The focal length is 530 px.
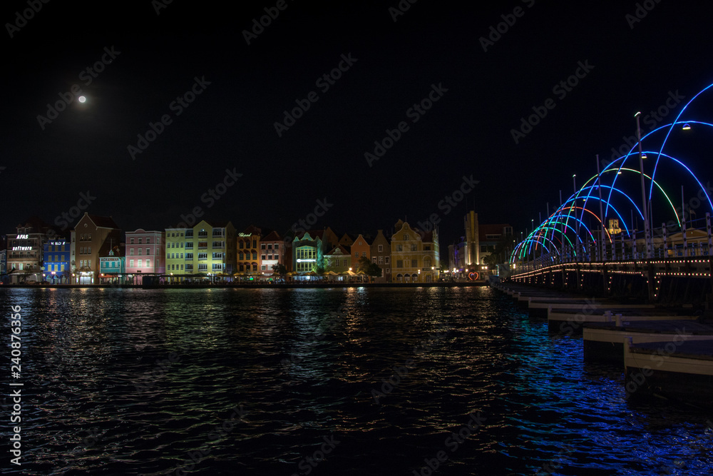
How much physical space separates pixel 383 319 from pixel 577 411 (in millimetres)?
29023

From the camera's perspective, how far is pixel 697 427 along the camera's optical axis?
1217 cm

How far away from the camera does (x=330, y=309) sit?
55.7 metres

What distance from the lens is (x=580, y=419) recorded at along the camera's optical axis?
1341 cm

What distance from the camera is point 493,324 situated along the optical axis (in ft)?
125

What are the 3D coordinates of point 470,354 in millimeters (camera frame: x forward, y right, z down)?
(24031, 5123, 5236)

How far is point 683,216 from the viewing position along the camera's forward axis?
29406mm

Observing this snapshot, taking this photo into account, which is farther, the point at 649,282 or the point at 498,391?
the point at 649,282

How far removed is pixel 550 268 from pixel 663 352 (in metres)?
54.9

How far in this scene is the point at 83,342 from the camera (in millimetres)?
29266

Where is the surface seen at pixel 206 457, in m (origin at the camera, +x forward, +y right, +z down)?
(11.15, -3.14, 4.57)

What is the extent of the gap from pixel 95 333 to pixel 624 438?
104ft

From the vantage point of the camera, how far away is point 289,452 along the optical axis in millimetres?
11406

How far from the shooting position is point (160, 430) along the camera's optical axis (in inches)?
506

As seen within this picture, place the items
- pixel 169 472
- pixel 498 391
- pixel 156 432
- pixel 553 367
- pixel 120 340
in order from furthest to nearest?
pixel 120 340 > pixel 553 367 > pixel 498 391 > pixel 156 432 > pixel 169 472

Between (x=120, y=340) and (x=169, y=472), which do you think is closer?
(x=169, y=472)

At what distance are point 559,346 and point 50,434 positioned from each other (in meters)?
21.4

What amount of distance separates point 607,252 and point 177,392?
3701 centimetres

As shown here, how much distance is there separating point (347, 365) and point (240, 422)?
835cm

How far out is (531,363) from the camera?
843 inches

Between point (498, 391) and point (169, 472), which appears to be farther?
point (498, 391)

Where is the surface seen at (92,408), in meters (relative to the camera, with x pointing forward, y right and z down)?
(14.92, -7.39, 4.77)

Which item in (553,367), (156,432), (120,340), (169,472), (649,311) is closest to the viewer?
(169,472)
